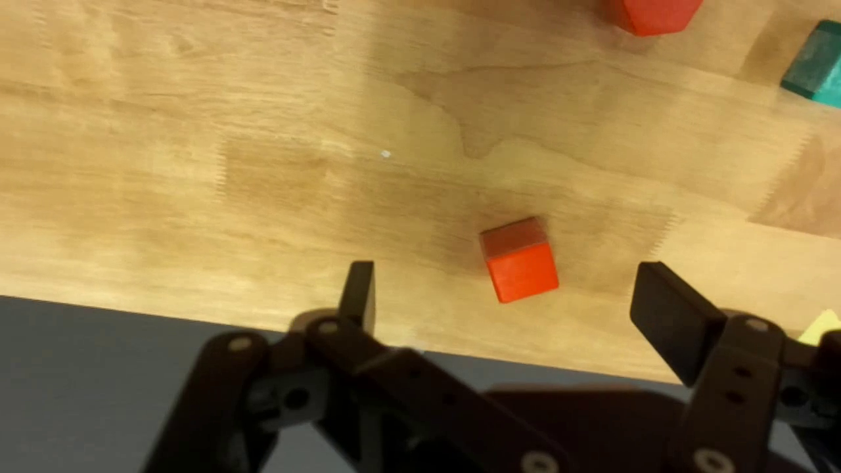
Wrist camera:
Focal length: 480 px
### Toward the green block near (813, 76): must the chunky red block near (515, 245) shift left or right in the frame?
Right

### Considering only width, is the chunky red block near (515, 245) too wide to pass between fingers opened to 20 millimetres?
Yep

